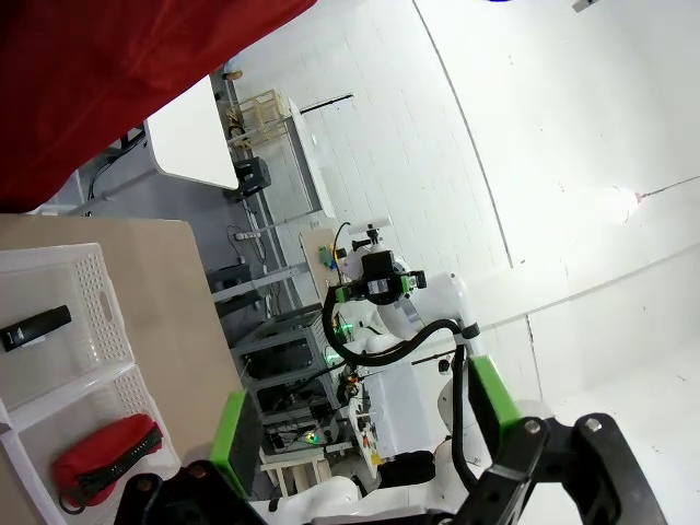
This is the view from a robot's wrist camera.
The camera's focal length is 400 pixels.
The distance from the camera to the stapler at [35, 326] comes out to 0.46 m.
Pixel [361, 85] and the stapler at [35, 326] sit about 4.31 m from each other.
The distance from the camera to pixel [548, 238] comes out to 3.85 m.
The direct distance between pixel [412, 174] and pixel [240, 106] works out to 2.35 m.
The distance from the camera to pixel [487, 82] is 3.77 m.
Of pixel [475, 63] and pixel [240, 106], the camera is farther from pixel [240, 106].
distance from pixel [548, 238] to pixel [525, 373] is roughly 1.53 m
